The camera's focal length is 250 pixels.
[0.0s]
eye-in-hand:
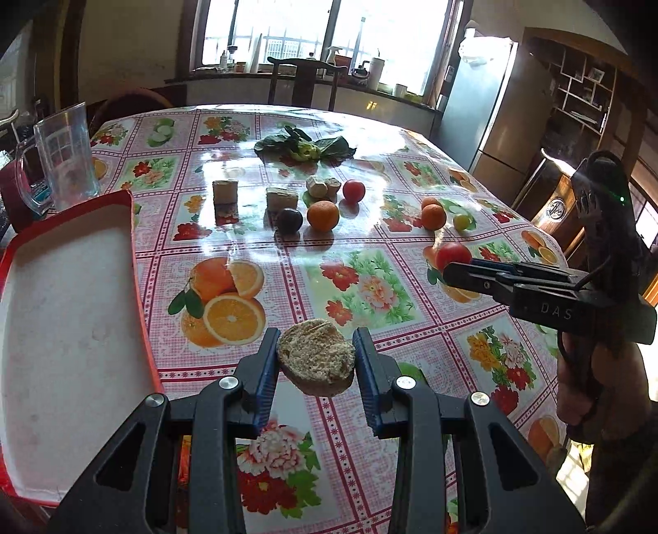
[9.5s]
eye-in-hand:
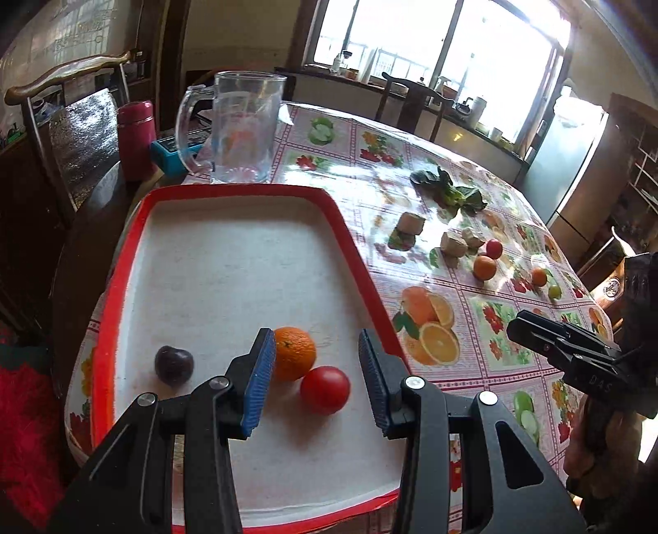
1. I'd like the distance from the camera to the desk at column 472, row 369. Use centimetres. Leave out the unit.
19.6
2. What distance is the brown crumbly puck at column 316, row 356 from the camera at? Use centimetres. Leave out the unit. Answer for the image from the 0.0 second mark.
10.0
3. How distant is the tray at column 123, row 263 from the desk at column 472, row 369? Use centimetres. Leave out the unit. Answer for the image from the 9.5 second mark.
32.5
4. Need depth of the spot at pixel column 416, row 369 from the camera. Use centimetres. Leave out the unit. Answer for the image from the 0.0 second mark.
17.5
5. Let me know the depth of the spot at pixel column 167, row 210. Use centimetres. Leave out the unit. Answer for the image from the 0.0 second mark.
25.7
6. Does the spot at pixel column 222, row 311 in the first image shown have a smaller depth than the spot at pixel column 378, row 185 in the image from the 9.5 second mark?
yes
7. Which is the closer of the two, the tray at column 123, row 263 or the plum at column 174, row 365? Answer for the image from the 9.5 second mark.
plum
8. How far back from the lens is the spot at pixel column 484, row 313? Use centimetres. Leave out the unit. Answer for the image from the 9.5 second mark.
25.1
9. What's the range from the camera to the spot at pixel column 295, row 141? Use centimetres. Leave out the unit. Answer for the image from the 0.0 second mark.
38.5
